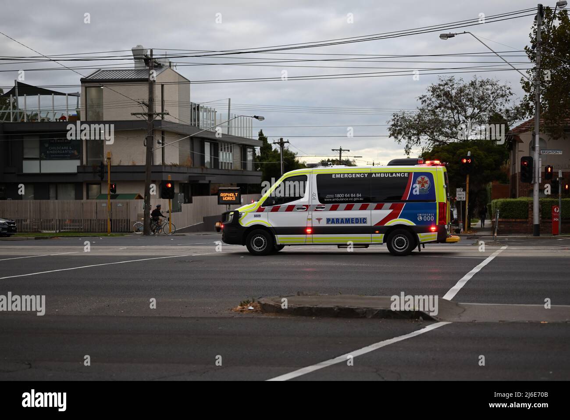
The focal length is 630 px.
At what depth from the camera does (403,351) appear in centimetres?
724

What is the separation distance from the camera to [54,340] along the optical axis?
8.20 m

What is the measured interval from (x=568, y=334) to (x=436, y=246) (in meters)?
14.0

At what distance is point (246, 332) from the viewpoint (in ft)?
27.8

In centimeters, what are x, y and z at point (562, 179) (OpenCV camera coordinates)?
(1638, -181, 3703)

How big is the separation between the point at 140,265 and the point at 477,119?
46.2 meters

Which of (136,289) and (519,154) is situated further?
(519,154)

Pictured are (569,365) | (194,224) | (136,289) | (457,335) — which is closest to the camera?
(569,365)

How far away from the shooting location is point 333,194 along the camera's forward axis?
1872cm

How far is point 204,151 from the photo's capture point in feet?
185

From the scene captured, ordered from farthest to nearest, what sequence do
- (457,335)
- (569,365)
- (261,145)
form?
(261,145)
(457,335)
(569,365)

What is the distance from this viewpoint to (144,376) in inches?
251

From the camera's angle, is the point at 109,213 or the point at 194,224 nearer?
the point at 109,213

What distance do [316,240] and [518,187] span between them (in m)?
30.2

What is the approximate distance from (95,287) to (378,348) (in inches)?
288

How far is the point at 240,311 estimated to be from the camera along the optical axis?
32.6ft

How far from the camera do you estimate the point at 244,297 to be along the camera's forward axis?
11305mm

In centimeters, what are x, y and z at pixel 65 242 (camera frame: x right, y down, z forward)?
(-995, 147, 2842)

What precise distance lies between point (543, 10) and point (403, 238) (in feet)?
58.5

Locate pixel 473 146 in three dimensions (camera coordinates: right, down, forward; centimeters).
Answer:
(1498, -501, 4984)

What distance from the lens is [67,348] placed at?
772 cm
